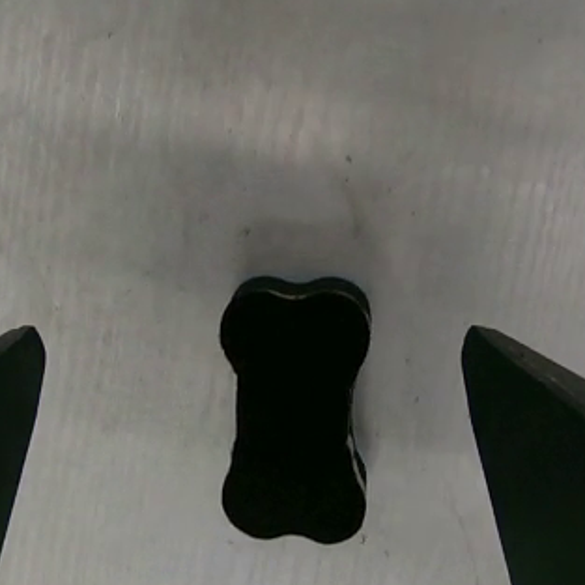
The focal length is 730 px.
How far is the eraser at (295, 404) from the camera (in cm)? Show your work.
Actual span: about 6.9 cm
Edge pixels: (295, 283), (295, 535)
Span in pixels = 535 - 283 = 252 px
Depth = focal length * actual span / span in pixels = 730 * 6.9 / 252 = 20.0 cm
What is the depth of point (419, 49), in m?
0.195
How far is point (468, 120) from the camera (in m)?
0.196
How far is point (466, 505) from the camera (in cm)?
21.5
